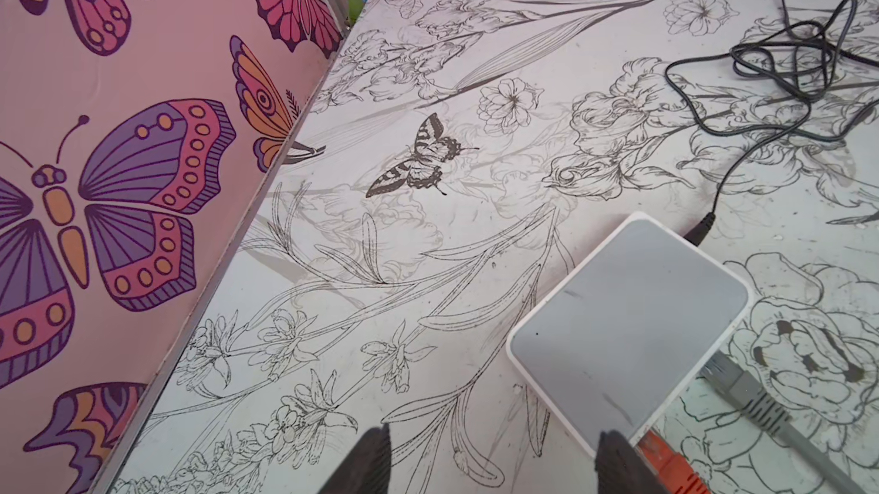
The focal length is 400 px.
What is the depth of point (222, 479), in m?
0.211
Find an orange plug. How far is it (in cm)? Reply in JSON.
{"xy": [681, 483], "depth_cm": 15.5}
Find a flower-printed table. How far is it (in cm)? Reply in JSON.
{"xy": [438, 260], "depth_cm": 25.6}
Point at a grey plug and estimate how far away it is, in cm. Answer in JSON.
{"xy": [737, 376], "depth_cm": 17.0}
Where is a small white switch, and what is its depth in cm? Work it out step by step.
Location: (626, 328)
Edges: (550, 409), (705, 253)
Size in the image = sqrt((705 - 550)^2 + (409 - 253)^2) = 220 px
Actual size ≈ 10.3 cm
Depth = focal length * actual size / size in the image = 400 * 10.3 / 220 = 18.7 cm
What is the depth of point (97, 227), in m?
0.285
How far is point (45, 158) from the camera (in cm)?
25.9
